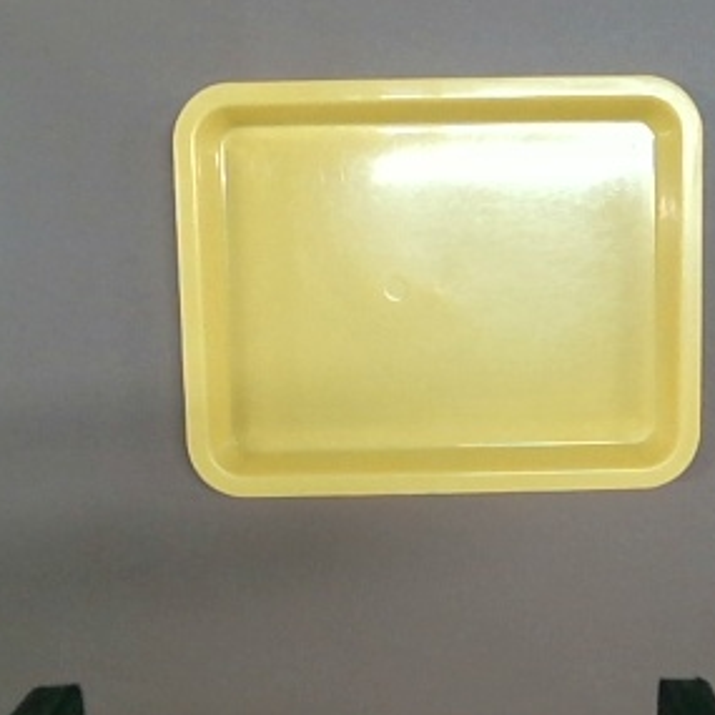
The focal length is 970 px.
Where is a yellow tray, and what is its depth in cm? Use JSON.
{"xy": [440, 272], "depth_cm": 64.3}
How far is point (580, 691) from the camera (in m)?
0.675
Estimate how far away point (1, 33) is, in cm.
62.7
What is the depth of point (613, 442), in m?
0.655
